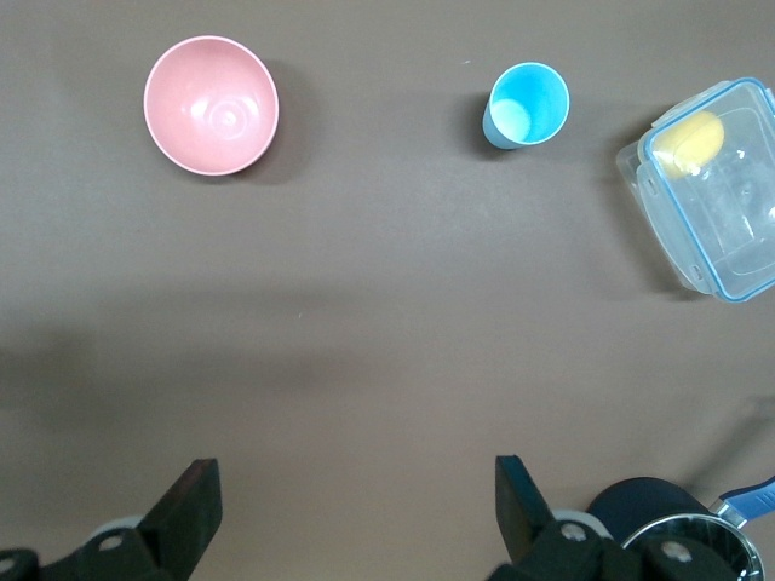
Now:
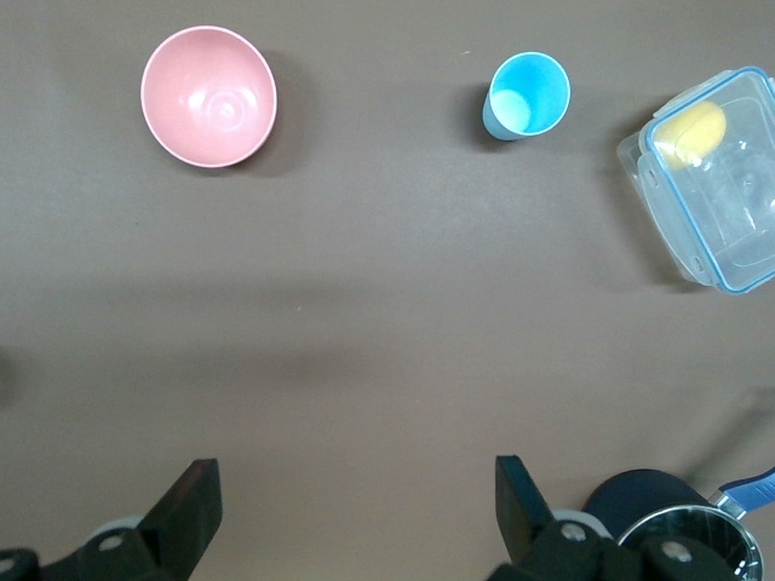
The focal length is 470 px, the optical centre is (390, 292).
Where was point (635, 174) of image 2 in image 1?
[634, 183]
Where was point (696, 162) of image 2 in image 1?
[695, 171]
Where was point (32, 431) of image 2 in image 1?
[31, 438]
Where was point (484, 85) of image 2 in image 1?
[485, 94]
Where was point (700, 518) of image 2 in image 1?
[701, 527]
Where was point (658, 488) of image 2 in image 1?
[659, 496]
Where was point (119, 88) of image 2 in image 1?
[122, 97]
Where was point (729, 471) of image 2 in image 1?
[730, 480]
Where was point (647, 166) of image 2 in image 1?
[646, 175]
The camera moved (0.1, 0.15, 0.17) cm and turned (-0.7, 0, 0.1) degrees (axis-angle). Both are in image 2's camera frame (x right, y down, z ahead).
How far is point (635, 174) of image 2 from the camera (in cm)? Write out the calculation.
Match in image 1: (634, 183)
Lens distortion: small
With the camera's turn undone = (634, 183) rotated by (0.7, 0, -0.1) degrees = (635, 177)
Shift in y = 177 - 174 = 3 px, too small to triangulate
Estimated depth ≈ 51.2 cm
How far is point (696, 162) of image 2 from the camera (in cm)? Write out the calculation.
Match in image 1: (695, 171)
Lens distortion: small
With the camera's turn undone = (695, 171) rotated by (0.7, 0, -0.1) degrees = (696, 164)
Shift in y = 164 - 162 = 2 px, too small to triangulate
Estimated depth ≈ 48.0 cm
